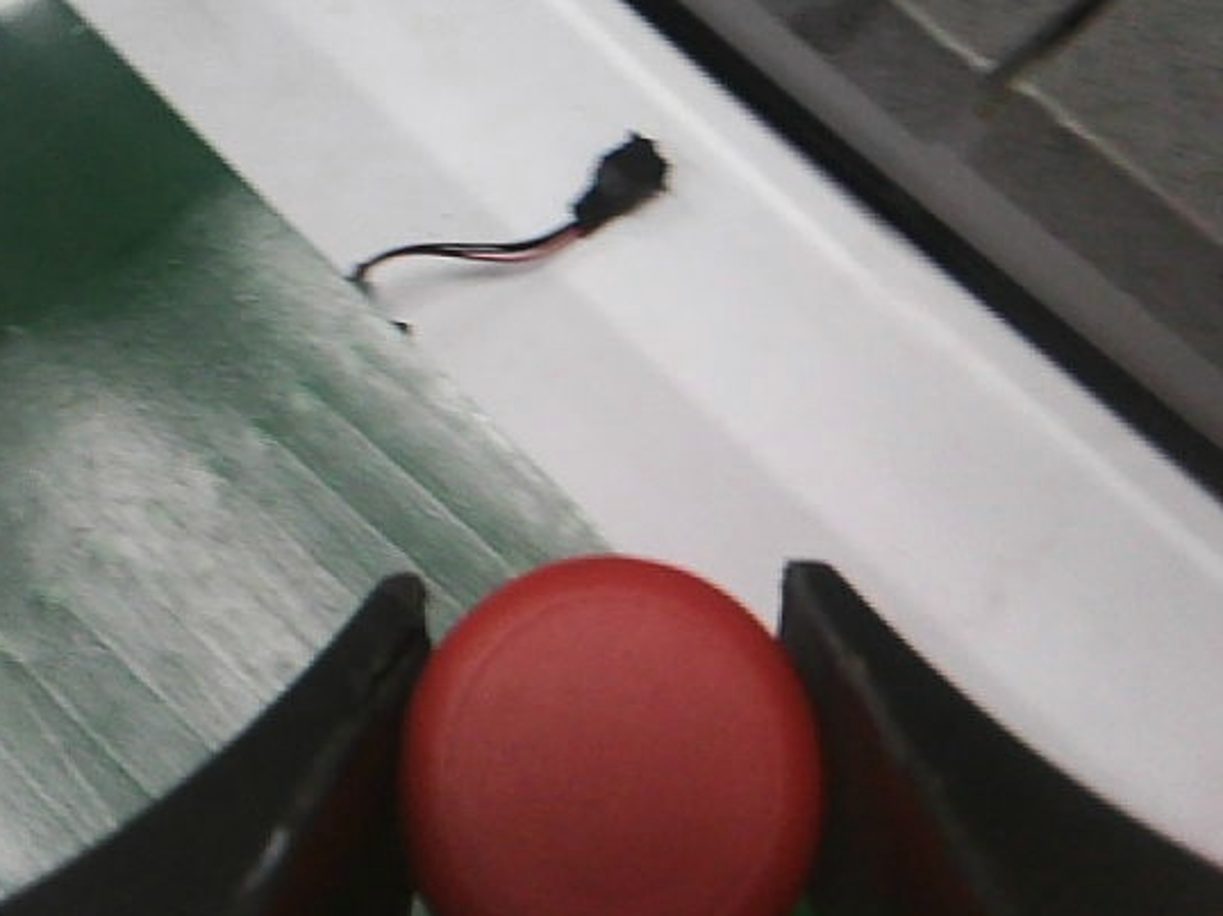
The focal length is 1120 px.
(1) I'd like to know the distance between the red button at [612, 762] and the small black plug at [633, 171].
Solution: The distance is about 0.319 meters.
(2) How wide does the small black plug at [633, 171] measure?
Solution: Around 0.020 meters, I'd say.
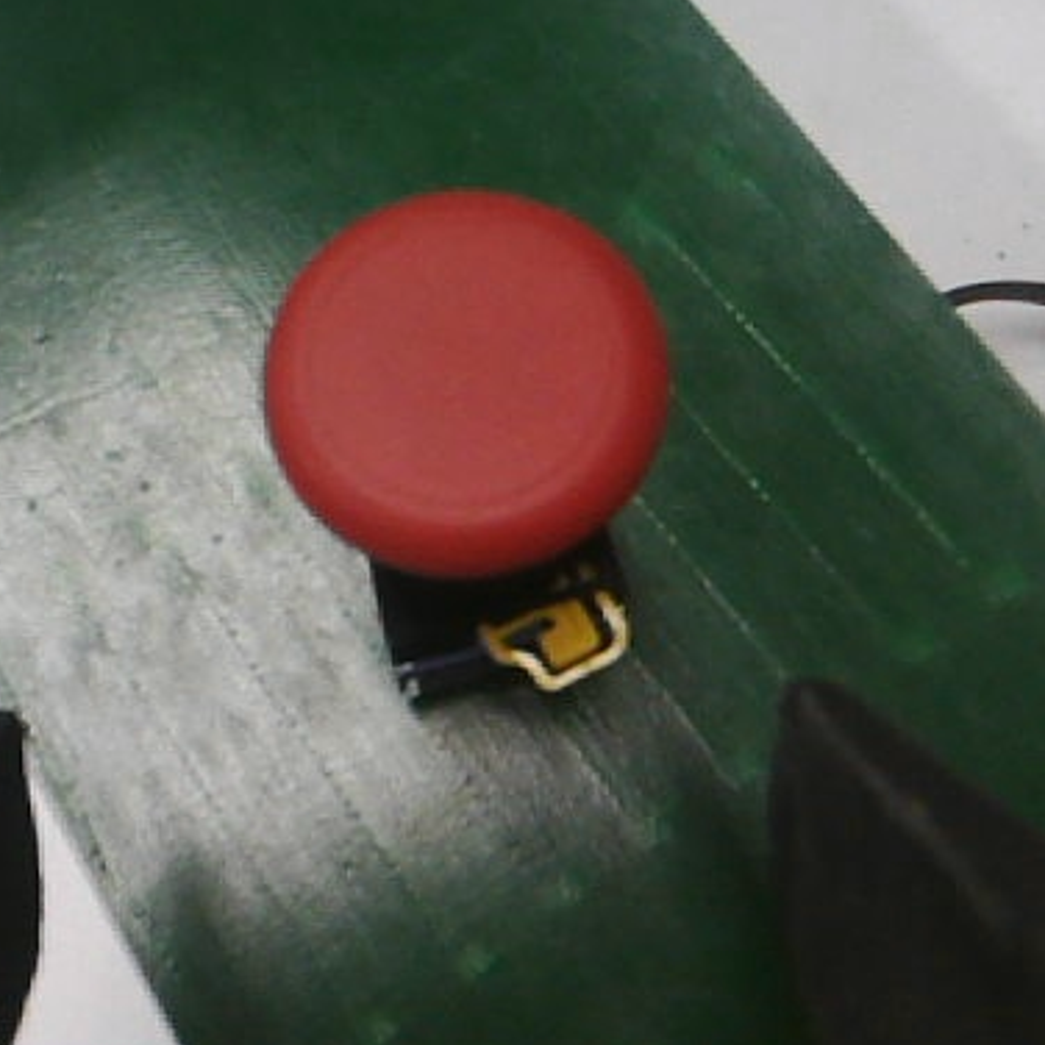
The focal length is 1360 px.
(3) How wide does the red button at [465, 365] measure?
Solution: Around 0.035 meters, I'd say.
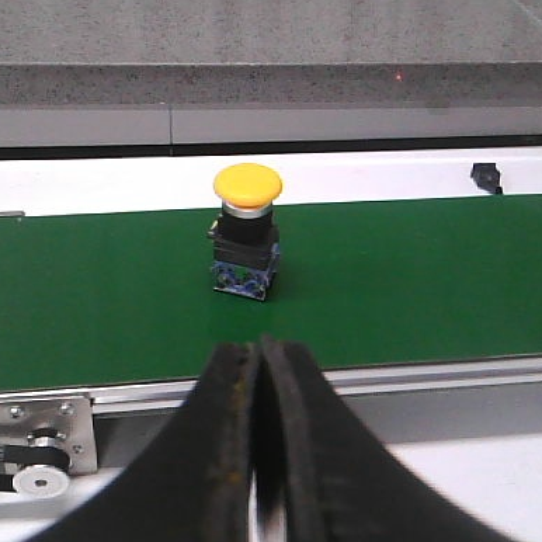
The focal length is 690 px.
(4) How wide does the yellow button at [246, 184] measure?
Solution: Around 0.037 meters, I'd say.
